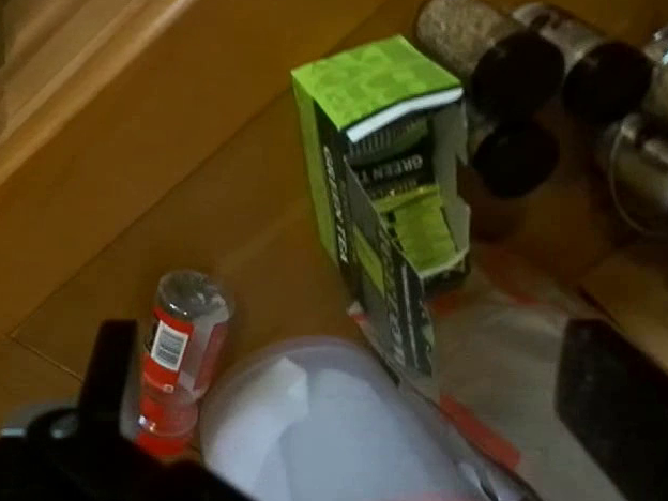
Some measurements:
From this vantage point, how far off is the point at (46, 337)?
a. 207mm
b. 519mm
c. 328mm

b.

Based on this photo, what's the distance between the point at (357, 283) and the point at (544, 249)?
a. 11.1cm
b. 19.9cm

b.

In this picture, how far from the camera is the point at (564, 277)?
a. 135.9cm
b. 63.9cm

b.

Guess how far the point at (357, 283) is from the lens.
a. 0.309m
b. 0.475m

b.

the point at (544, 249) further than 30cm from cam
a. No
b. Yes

b.

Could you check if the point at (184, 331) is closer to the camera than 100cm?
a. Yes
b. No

a.

